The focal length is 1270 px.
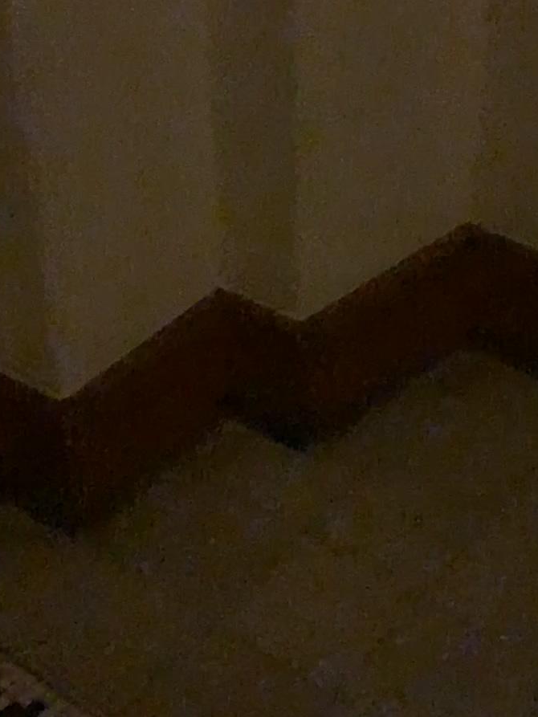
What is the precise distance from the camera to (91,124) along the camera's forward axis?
1609 millimetres

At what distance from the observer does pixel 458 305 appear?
2.17 metres

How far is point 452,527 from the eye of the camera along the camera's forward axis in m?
1.87

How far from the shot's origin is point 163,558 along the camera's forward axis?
1835 millimetres

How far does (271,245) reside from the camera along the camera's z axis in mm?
1852

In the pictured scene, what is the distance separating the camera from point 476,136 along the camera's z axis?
6.59 ft

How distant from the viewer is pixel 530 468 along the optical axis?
1965 millimetres

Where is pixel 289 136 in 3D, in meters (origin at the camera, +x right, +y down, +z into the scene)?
(0.03, -0.31, 1.74)

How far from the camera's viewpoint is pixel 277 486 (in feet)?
6.38

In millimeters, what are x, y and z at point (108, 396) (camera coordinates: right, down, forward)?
(-230, 52, 1848)

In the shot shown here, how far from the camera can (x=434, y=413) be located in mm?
2070
